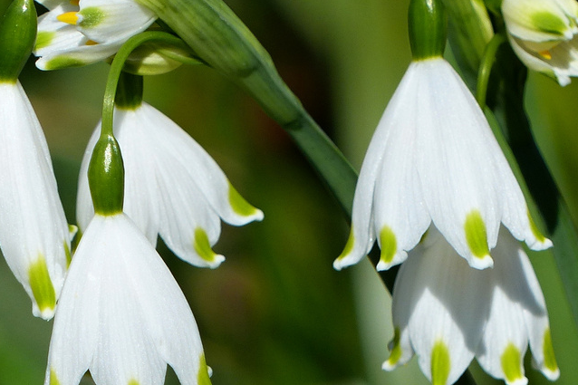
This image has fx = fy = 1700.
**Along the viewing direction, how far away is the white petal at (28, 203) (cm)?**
Looks like 14.2 cm.

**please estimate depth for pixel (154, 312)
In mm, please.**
It's 141 mm away.

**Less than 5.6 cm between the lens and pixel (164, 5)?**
No.

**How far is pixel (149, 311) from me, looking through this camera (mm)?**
It's about 140 mm away.

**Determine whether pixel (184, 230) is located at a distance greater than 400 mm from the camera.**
No.

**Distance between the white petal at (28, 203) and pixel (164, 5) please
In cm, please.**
Looks like 2.0 cm.

